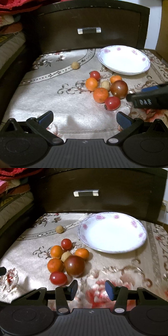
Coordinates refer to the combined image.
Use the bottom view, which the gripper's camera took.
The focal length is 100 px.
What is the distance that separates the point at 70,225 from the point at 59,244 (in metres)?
0.093

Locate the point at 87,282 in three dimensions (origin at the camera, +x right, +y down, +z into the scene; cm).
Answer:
(0.7, 5.9, 18.0)

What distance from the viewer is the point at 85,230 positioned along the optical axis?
10.44 inches

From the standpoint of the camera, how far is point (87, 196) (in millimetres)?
314

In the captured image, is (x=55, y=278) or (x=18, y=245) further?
(x=18, y=245)

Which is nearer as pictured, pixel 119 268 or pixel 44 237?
pixel 119 268

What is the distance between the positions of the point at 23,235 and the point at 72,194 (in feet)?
0.836

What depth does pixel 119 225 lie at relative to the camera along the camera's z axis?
27.5 cm

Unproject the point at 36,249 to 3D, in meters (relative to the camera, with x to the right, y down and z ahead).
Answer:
(-0.149, -0.009, 0.271)

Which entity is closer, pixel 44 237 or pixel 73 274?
pixel 73 274

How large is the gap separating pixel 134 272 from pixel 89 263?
9.9 cm

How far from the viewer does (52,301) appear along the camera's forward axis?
157 millimetres

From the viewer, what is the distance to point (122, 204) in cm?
29.0

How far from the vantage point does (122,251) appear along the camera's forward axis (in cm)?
17.5

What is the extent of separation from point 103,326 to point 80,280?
0.148m

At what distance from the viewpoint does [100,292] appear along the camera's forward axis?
0.162 metres

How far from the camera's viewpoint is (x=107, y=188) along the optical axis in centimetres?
26.4
